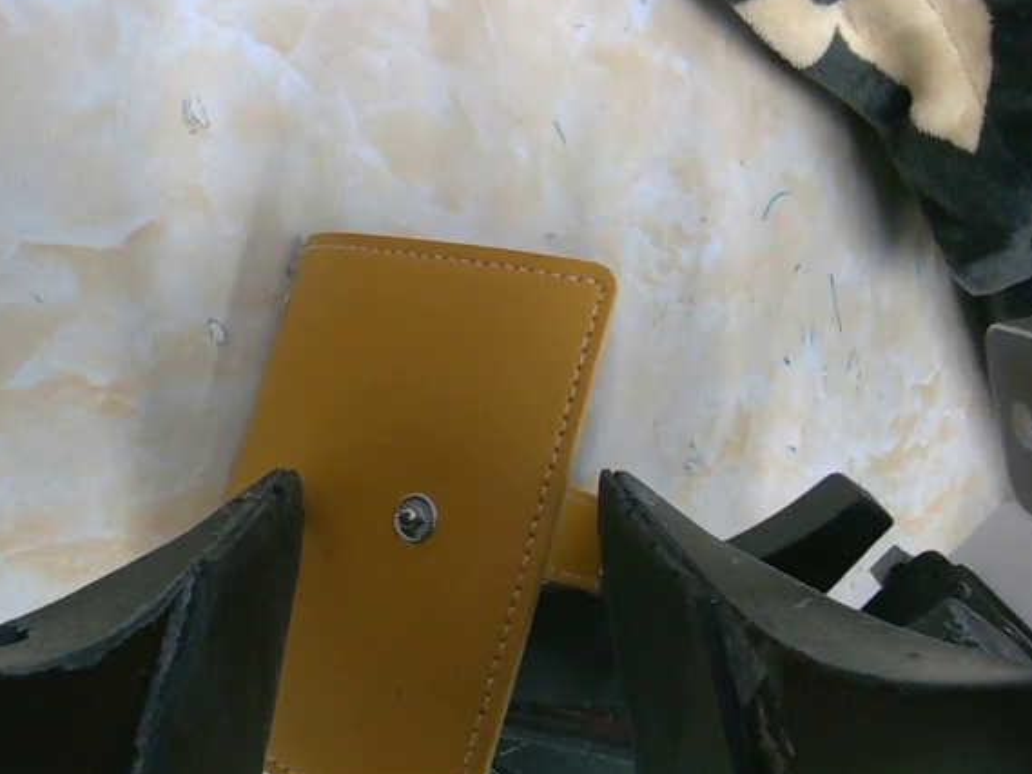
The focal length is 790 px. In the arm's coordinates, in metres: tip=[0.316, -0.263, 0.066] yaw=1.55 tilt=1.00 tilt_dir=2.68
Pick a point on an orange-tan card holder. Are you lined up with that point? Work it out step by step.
Orange-tan card holder: pixel (445, 354)
Spot straight below the gripper: (448, 491)
Error right in the picture: about 0.001 m
Error up in the picture: about 0.026 m
Picture right, in the arm's axes = (cos(yaw), sin(yaw)) = (cos(1.55), sin(1.55)) = (0.021, 1.000)
Picture up, in the arm's axes = (-sin(yaw), cos(yaw)) = (-1.000, 0.021)
Move = error right * picture right + error up * picture up = 0.001 * (0.021, 1.000) + 0.026 * (-1.000, 0.021) = (-0.026, 0.002) m
Goal = tip + move = (0.316, -0.263) + (-0.026, 0.002) = (0.290, -0.261) m
Length of the move = sqrt((-0.026)^2 + 0.002^2) = 0.026 m
Lined up (within 0.02 m)? 0.026 >= 0.02, so no
